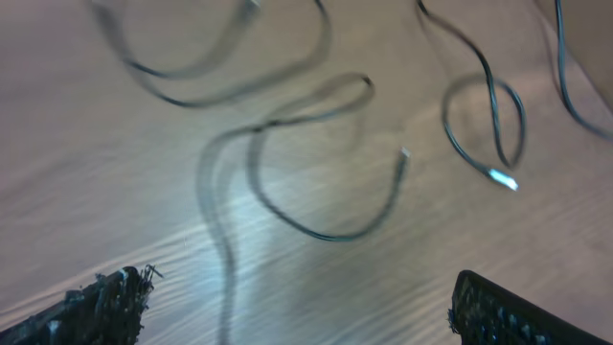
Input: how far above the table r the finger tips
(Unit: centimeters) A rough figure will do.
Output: 23 centimetres
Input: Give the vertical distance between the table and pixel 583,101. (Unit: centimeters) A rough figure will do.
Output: 0 centimetres
